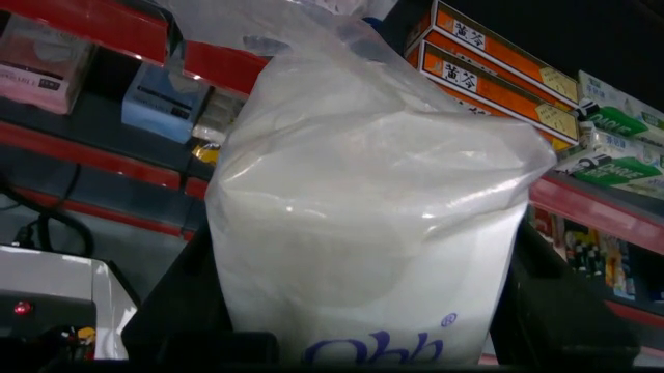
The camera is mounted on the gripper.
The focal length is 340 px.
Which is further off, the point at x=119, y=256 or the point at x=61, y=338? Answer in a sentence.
Between the point at x=119, y=256 and the point at x=61, y=338, the one lying at greater depth is the point at x=119, y=256.
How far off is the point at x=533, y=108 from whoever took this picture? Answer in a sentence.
The depth of the point at x=533, y=108 is 0.322 meters.
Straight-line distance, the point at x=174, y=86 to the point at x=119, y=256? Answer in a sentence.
As the crow flies, the point at x=174, y=86 to the point at x=119, y=256 is 0.591 meters.
